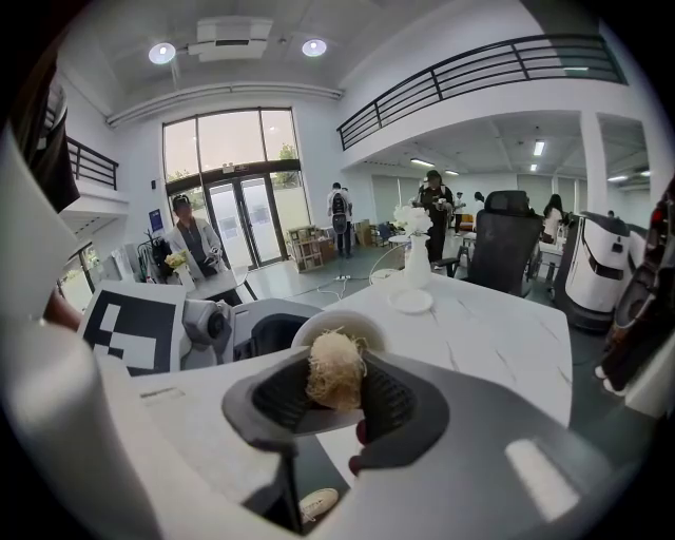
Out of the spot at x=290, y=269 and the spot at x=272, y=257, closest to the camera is the spot at x=290, y=269.
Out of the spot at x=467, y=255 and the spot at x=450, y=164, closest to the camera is the spot at x=467, y=255.
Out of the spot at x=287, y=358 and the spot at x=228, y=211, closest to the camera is the spot at x=287, y=358.
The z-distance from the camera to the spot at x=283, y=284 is 2.85 metres.
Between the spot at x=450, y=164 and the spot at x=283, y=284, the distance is 6.01 metres.
